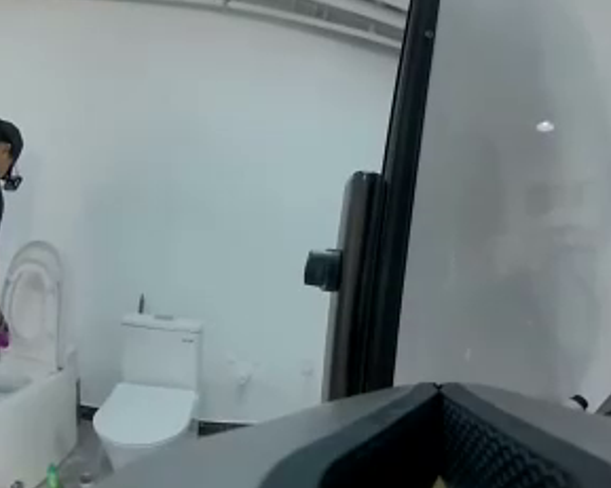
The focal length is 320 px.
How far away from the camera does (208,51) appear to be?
1.780 metres

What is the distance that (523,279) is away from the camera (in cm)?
19.9

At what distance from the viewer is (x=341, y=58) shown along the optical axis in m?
1.836

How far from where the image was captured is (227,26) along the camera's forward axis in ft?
5.821

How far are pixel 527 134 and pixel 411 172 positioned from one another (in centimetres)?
11.5

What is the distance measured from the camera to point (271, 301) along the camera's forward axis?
6.154 ft

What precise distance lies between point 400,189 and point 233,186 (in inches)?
68.14

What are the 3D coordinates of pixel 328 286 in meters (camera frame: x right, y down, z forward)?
(0.012, 0.024, 0.181)

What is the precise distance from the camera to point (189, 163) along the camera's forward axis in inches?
70.95

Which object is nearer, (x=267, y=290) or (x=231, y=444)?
(x=231, y=444)

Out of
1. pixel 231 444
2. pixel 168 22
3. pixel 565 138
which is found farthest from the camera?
pixel 168 22

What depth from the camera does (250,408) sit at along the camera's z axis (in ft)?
6.147

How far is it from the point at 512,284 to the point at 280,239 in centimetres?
169.7

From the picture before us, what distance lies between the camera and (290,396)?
75.24 inches

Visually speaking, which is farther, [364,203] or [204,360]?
[204,360]

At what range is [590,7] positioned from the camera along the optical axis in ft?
0.673

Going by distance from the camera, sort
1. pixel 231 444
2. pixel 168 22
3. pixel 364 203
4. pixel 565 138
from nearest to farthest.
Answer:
pixel 231 444, pixel 364 203, pixel 565 138, pixel 168 22

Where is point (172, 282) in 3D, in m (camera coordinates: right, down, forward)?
(-0.723, 0.206, 1.808)

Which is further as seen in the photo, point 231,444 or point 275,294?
point 275,294

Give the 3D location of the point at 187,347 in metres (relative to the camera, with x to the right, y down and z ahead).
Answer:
(-0.602, 0.507, 1.644)

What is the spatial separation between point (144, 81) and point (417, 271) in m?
2.091

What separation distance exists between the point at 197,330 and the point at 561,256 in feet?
5.556

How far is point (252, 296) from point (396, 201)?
1743mm
